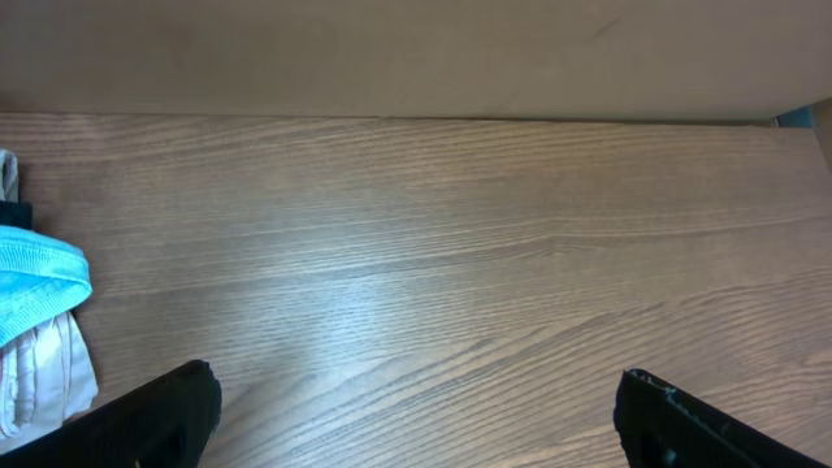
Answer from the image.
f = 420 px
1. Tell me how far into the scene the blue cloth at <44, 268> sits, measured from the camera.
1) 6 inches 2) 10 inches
2)
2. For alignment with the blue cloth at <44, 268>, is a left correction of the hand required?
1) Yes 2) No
1)
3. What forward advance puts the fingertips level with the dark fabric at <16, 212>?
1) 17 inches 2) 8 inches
2)
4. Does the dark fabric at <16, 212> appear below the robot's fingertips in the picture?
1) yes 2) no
2)
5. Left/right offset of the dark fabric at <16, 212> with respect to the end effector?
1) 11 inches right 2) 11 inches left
2)
